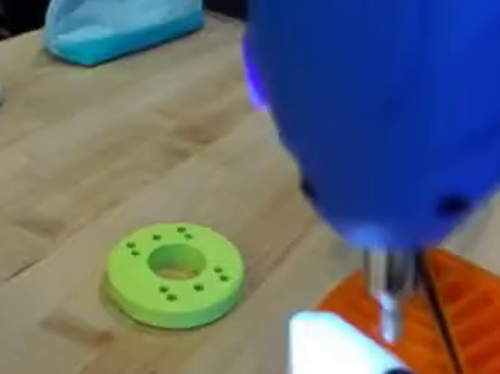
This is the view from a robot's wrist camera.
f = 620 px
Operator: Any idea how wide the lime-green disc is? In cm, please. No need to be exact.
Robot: 9 centimetres
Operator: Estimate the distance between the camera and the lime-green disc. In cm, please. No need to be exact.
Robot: 42 centimetres
